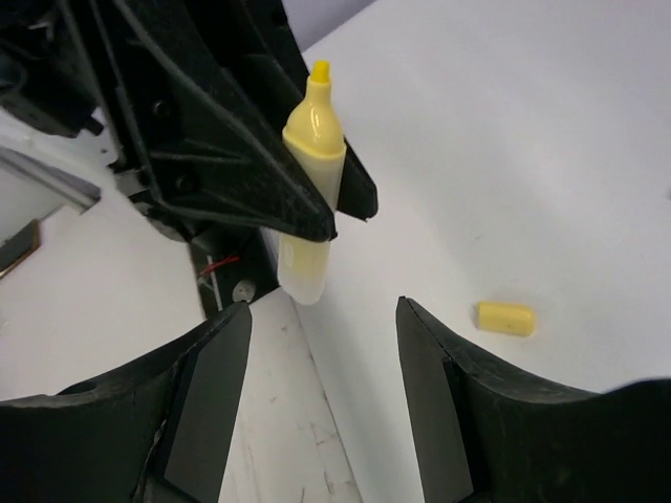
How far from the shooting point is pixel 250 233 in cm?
48.3

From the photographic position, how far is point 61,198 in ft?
2.142

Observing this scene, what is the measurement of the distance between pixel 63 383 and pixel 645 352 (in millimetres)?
636

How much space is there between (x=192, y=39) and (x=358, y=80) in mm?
449

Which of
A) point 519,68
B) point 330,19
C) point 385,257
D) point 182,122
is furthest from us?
point 330,19

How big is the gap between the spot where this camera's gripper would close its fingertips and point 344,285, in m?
0.265

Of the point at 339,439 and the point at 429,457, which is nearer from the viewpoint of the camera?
the point at 429,457

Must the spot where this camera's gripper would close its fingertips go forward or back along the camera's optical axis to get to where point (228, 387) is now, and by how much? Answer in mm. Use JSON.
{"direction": "back", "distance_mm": 32}

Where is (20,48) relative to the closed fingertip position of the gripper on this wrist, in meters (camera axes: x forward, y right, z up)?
(0.067, -0.162, 0.128)

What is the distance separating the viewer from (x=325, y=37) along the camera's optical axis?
2.039 feet

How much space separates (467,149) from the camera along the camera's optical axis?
0.421 meters

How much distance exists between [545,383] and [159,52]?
0.453ft

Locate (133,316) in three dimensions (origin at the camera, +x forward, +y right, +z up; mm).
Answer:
(534, -264, -81)

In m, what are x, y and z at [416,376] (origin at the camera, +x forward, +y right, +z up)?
(0.113, 0.022, -0.033)

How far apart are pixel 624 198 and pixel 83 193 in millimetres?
730

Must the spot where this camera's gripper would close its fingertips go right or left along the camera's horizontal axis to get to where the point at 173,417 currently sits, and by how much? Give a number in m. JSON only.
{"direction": "left", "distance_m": 0.027}

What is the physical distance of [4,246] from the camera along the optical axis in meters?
0.748

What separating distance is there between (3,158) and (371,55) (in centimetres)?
51.9

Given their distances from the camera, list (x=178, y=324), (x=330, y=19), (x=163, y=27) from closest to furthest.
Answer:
(x=163, y=27), (x=178, y=324), (x=330, y=19)

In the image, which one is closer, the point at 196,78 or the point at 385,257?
the point at 196,78

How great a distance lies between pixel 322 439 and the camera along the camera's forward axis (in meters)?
0.355

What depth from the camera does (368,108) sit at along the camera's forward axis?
0.511m

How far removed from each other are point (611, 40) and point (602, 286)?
0.852ft

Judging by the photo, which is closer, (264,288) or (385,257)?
(385,257)

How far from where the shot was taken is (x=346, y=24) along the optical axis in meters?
0.613

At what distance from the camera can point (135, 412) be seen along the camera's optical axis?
0.065m

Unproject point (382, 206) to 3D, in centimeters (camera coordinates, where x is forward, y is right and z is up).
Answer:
(43.6, 4.7, 5.0)
